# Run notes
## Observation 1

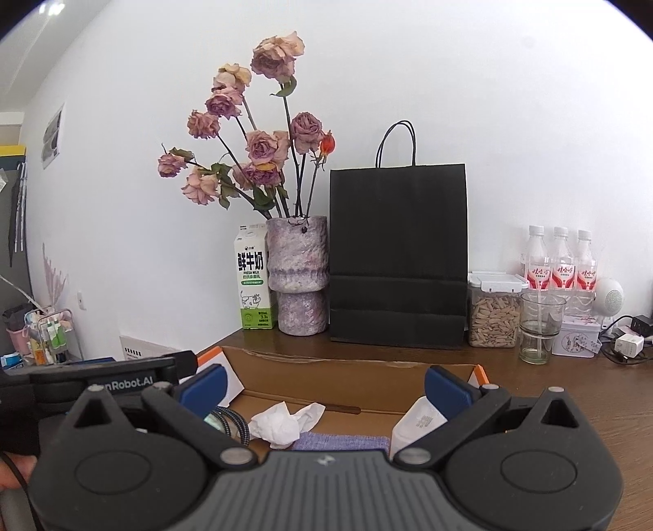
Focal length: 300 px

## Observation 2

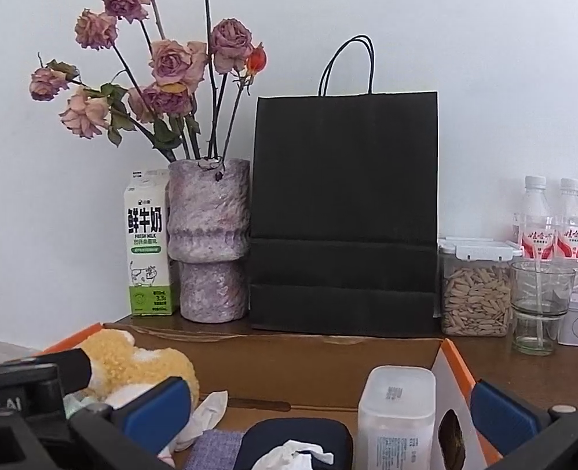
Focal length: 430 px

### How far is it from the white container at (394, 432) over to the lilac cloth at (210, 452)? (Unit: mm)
152 mm.

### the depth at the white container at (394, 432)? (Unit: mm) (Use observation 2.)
196 mm.

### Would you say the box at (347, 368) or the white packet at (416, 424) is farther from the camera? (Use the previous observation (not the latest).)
The box.

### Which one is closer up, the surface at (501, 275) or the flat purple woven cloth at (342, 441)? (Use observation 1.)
The flat purple woven cloth at (342, 441).

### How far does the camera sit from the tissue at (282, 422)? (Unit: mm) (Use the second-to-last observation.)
295 mm.

